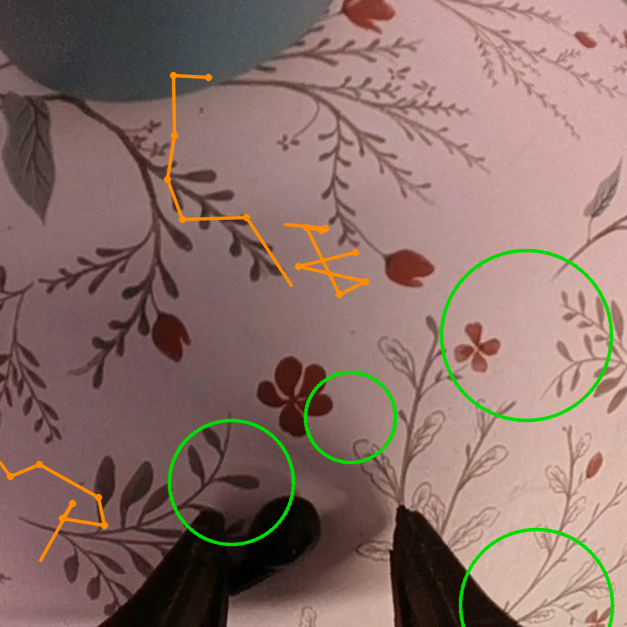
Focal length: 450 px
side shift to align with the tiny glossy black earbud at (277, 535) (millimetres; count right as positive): -8
